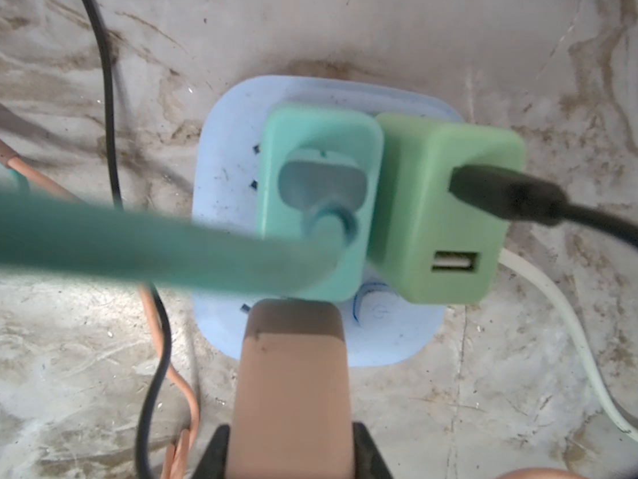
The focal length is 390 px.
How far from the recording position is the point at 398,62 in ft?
0.50

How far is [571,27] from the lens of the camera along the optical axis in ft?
0.52

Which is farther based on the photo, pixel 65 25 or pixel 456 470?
pixel 456 470

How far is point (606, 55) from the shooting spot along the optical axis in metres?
0.17

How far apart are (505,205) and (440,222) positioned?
1.6 cm

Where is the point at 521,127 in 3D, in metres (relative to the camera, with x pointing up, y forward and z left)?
(0.044, 0.168, -0.085)

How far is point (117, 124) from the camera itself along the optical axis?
0.14 metres

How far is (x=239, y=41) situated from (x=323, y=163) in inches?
3.45

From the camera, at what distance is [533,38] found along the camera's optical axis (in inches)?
6.22

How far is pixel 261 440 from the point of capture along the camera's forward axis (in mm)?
77

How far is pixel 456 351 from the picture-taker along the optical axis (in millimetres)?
197

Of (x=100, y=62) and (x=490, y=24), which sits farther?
(x=490, y=24)

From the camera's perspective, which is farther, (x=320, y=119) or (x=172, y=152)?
(x=172, y=152)

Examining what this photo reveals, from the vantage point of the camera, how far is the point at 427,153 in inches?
3.27

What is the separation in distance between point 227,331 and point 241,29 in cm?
10.3

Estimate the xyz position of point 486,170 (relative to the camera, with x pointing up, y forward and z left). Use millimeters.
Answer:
(13, 80, -33)

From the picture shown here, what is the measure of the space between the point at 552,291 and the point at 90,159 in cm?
19.9
